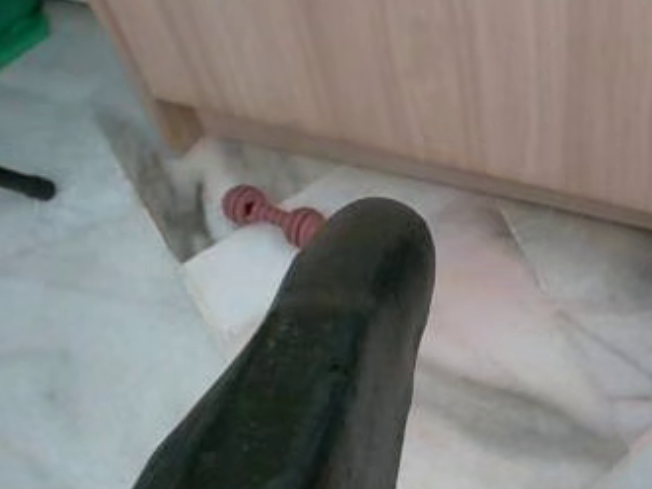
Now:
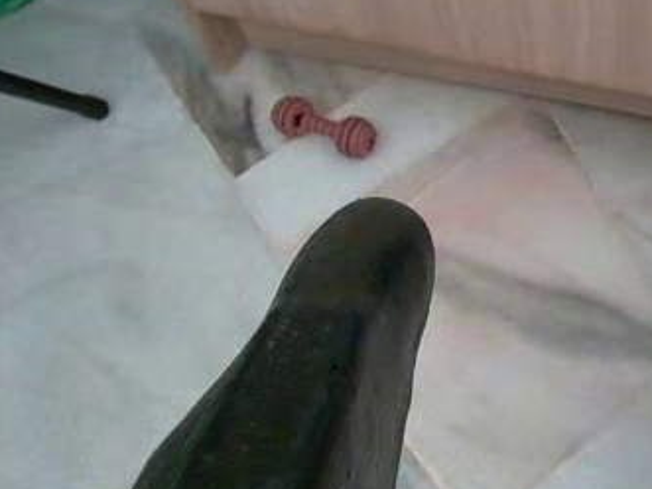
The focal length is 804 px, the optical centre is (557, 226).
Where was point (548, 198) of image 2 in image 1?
[495, 294]
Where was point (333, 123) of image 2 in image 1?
[284, 213]
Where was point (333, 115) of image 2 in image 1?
[285, 205]
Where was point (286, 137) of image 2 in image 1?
[236, 225]
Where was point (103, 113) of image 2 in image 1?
[49, 194]
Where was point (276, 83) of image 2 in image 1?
[230, 171]
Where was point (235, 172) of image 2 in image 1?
[181, 259]
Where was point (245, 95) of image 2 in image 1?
[197, 181]
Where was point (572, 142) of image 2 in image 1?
[520, 240]
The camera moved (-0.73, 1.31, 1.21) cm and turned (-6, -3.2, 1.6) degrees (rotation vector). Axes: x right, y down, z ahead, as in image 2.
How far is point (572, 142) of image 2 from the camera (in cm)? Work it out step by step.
Match in image 1: (520, 240)
Lens distortion: small
Without the rotation = (520, 240) rotated by (6, 3.2, -1.6) degrees = (564, 156)
Disparity in y = 156 - 142 = 14 px
Pixels from centre = 156 - 226 = -70 px
Depth = (focal length * move down - pixels from centre * move ahead) / disparity = (804 * 1.31 - (-70) * 1.21) / 14 = (1053.24 - (-84.7)) / 14 = 1137.94 / 14 = 81.3 cm
